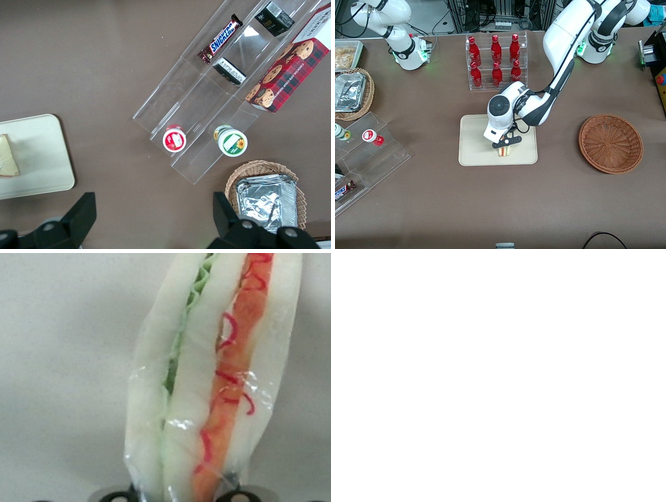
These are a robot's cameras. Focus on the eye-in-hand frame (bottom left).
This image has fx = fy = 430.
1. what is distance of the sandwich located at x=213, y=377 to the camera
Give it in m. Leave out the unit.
0.132
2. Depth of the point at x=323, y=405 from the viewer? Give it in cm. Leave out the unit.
20.1
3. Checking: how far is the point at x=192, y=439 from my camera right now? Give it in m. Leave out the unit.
0.125
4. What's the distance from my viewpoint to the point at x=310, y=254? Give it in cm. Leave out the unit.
17.9
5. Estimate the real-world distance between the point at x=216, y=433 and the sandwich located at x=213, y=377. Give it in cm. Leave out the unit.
1.7
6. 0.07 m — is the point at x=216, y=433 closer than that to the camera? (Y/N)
N
